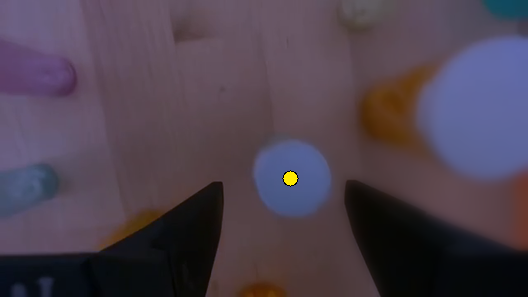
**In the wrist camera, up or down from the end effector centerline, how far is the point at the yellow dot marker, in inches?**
Up: 0.6 in

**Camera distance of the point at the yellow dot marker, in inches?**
3.4 in

